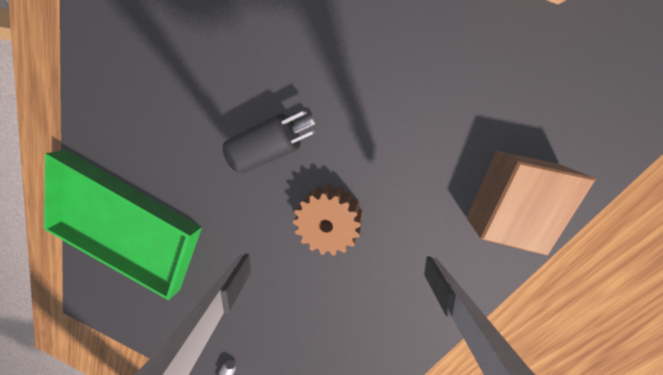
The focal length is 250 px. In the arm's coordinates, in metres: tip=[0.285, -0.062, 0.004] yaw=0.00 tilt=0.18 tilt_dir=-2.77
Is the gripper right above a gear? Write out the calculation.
Gear: at (331, 212)
Spot straight below the gripper: (348, 222)
Gap right in the image ~ -0.012 m
Gap up in the image ~ 0.007 m
Image right, in the arm's axes = (cos(yaw), sin(yaw)) = (cos(0.00), sin(0.00)) = (1.000, 0.000)
Image up, in the arm's axes = (-sin(yaw), cos(yaw)) = (0.000, 1.000)
Move = gap right * image right + gap up * image up = -0.012 * (1.000, 0.000) + 0.007 * (0.000, 1.000) = (-0.012, 0.007) m
Target = tip + move = (0.285, -0.062) + (-0.012, 0.007) = (0.273, -0.055) m
Length of the move = sqrt((-0.012)**2 + 0.007**2) = 0.014 m
Lined up (within 0.02 m)? 0.014 < 0.02, so yes
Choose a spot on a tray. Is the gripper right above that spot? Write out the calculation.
Tray: at (116, 223)
Spot straight below the gripper: (348, 222)
Gap right in the image ~ -0.221 m
Gap up in the image ~ -0.032 m
Image right, in the arm's axes = (cos(yaw), sin(yaw)) = (cos(0.00), sin(0.00)) = (1.000, 0.000)
Image up, in the arm's axes = (-sin(yaw), cos(yaw)) = (0.000, 1.000)
Move = gap right * image right + gap up * image up = -0.221 * (1.000, 0.000) + (-0.032) * (0.000, 1.000) = (-0.221, -0.032) m
Target = tip + move = (0.285, -0.062) + (-0.221, -0.032) = (0.064, -0.094) m
Length of the move = sqrt((-0.221)**2 + (-0.032)**2) = 0.223 m
Lined up (within 0.02 m)? 0.223 >= 0.02, so no
